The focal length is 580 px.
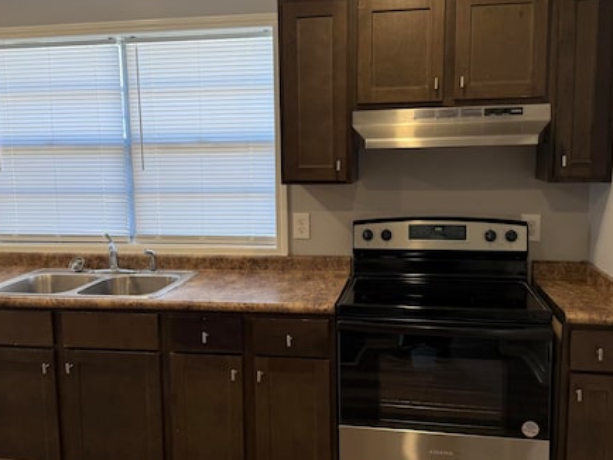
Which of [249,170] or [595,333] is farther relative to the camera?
[249,170]

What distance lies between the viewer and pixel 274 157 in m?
2.91

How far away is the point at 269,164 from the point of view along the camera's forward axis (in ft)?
9.62

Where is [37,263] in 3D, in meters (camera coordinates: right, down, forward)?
(-1.43, 0.18, 3.08)

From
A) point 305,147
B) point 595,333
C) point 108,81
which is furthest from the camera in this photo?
point 108,81

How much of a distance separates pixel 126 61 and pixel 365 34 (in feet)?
4.24

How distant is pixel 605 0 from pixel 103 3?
2.27 m

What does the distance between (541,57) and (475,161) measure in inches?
22.2

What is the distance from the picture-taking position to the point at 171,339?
237 centimetres

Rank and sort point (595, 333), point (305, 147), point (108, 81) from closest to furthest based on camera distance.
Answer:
point (595, 333)
point (305, 147)
point (108, 81)

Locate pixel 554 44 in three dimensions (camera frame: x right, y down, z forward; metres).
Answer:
(0.97, -0.73, 2.29)

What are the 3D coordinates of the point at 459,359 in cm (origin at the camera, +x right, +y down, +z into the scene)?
(57, 48, 217)

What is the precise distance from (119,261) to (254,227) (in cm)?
72

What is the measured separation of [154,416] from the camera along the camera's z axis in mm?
2429

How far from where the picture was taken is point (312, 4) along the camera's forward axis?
7.97 feet

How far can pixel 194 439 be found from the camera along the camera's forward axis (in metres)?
2.42

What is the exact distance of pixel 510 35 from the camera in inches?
91.3

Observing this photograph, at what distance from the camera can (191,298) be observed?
7.79 feet

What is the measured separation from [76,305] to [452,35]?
1888 millimetres

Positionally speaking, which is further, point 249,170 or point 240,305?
point 249,170

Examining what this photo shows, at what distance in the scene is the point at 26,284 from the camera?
9.35 feet

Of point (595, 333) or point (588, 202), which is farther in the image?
point (588, 202)

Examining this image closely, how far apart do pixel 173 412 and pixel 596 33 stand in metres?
2.27
